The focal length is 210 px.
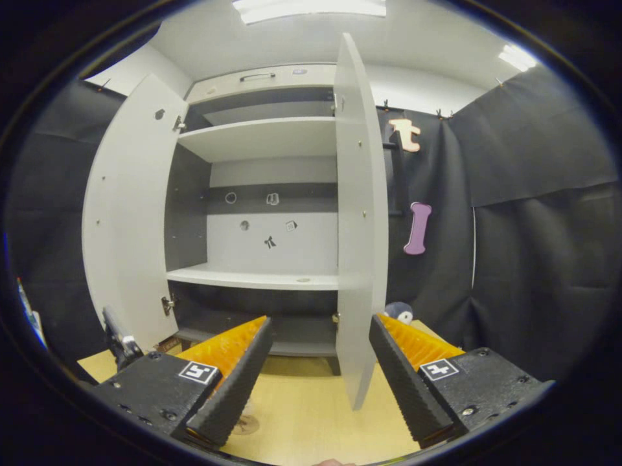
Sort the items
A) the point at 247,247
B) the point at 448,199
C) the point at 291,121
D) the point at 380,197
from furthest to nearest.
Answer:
the point at 448,199 > the point at 247,247 > the point at 291,121 > the point at 380,197

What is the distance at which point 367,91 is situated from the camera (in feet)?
0.654

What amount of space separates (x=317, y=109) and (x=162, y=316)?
2.842 feet

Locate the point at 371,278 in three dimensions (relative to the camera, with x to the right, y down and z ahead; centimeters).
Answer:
(6.1, 5.2, 19.9)

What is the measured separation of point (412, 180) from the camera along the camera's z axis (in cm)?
90.1

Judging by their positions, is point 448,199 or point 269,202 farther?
point 448,199

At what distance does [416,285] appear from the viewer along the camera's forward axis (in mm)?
937

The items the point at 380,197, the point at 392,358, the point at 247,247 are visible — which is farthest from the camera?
the point at 247,247

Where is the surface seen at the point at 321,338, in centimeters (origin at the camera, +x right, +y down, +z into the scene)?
(2.9, 36.2, 55.0)

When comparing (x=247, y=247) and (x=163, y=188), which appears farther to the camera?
(x=247, y=247)

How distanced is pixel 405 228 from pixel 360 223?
2.541 feet

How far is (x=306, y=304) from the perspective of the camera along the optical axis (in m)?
0.764

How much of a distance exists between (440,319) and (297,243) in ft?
3.088

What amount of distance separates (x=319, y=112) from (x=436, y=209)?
2.443 feet

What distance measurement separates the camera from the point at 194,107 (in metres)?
0.488

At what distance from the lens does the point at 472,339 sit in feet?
2.504

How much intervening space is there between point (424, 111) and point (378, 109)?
29.9 centimetres

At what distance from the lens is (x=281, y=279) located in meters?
0.514

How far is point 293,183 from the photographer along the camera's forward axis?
720 mm

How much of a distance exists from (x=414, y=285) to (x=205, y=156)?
1.146m

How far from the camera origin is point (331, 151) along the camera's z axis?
0.647 m

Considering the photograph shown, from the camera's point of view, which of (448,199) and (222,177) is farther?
(448,199)

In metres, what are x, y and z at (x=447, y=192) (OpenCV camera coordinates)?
(0.694, -0.240, 0.877)
